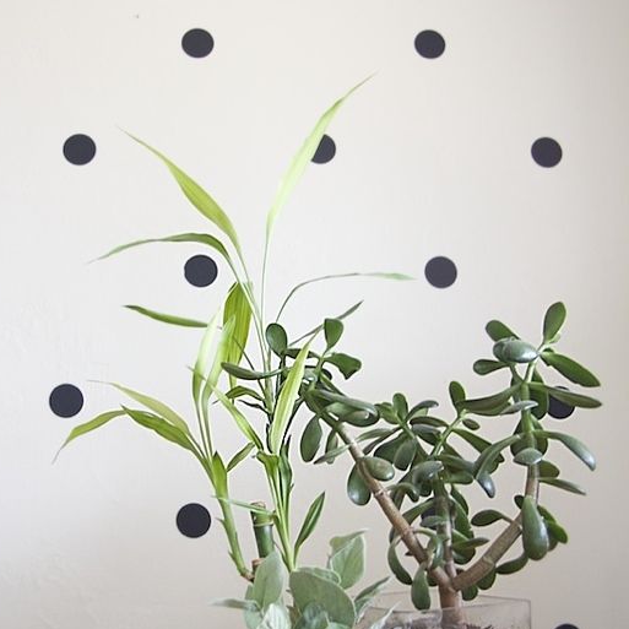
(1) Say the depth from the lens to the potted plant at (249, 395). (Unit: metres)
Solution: About 1.252 metres.
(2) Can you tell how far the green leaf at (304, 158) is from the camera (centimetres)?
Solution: About 123.4 centimetres.
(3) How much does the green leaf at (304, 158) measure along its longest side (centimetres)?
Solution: About 14.5 centimetres.
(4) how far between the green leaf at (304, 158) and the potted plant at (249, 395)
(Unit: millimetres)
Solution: About 185 millimetres.
